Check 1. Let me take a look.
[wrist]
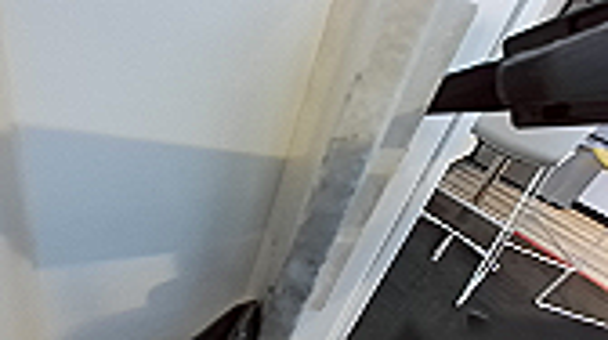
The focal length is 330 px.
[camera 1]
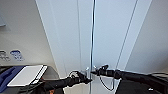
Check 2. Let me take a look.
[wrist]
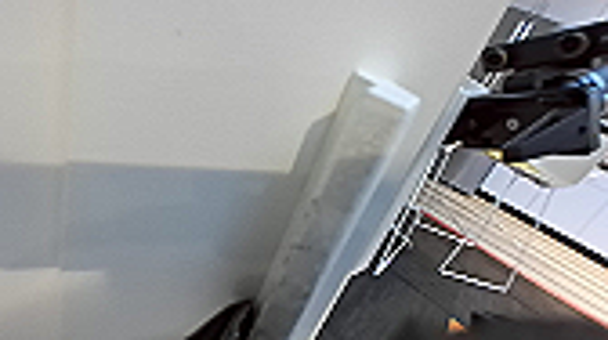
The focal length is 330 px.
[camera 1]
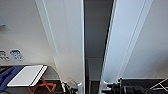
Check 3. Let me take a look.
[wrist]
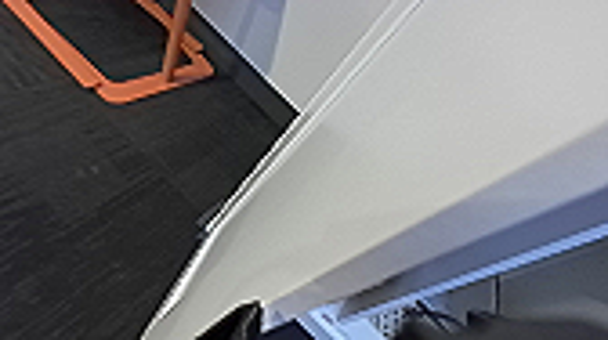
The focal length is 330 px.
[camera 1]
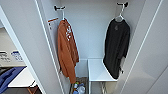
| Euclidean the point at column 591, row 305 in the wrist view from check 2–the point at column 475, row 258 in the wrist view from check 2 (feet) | 2.8 |
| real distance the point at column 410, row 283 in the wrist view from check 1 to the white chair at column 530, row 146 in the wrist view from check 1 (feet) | 2.6 |
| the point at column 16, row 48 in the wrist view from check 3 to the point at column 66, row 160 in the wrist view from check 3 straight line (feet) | 1.1 |
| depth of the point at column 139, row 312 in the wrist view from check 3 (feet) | 2.1 |
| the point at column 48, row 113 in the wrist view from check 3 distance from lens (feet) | 2.4 |
